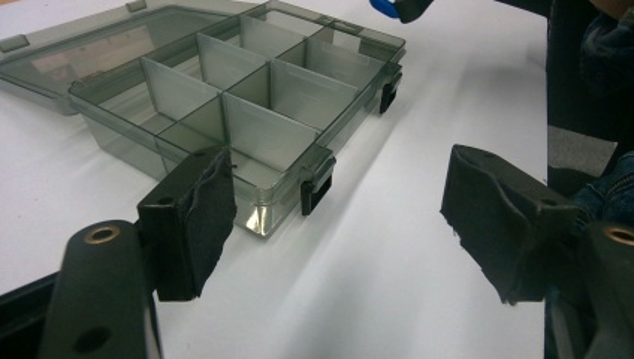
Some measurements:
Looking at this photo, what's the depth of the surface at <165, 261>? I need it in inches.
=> 2.9
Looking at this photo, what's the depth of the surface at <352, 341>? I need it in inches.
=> 5.3
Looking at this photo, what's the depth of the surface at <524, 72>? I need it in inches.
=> 13.6
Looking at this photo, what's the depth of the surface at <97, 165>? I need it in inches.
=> 7.4
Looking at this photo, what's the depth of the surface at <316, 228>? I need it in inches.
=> 6.9
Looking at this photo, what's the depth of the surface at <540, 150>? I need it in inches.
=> 9.8
